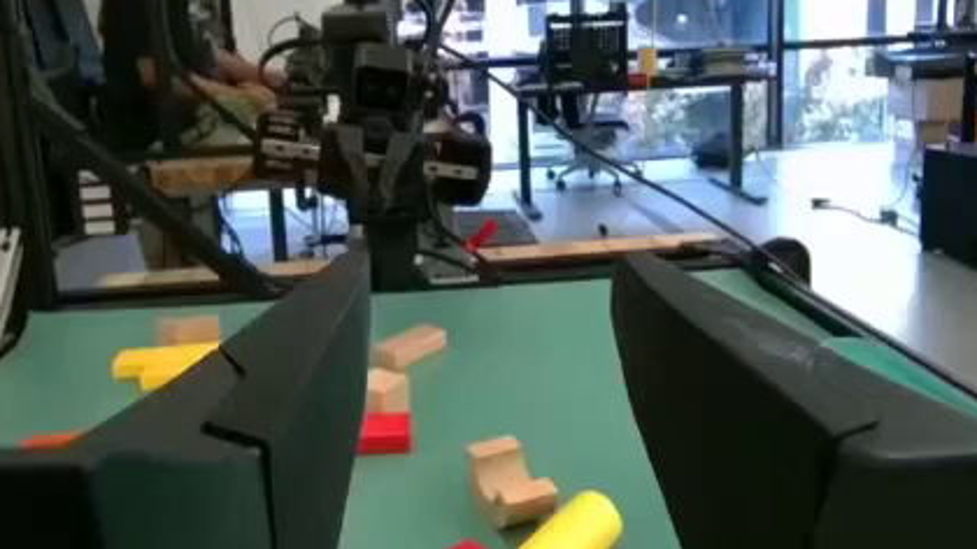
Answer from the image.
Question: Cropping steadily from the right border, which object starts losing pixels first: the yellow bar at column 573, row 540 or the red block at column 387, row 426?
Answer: The yellow bar.

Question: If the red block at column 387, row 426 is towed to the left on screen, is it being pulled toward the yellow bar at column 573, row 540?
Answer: No.

